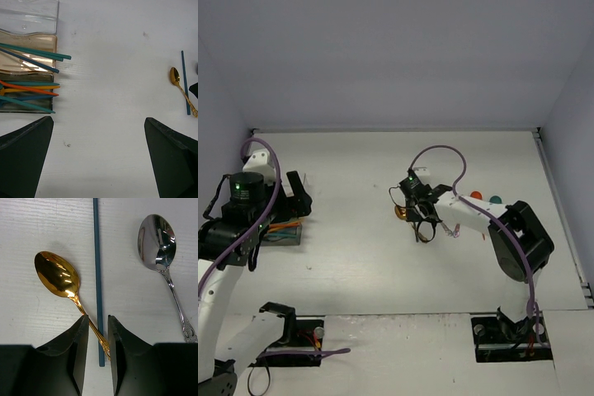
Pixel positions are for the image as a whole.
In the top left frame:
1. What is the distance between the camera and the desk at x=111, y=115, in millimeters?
Roughly 426 millimeters
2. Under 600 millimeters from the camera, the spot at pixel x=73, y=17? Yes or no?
Yes
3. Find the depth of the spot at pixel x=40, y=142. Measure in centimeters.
Roughly 12.4 centimeters
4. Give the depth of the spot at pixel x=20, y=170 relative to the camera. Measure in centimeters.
Roughly 9.6 centimeters
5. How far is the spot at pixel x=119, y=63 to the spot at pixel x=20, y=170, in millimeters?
Roughly 385 millimeters
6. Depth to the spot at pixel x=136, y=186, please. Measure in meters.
Roughly 0.420 meters
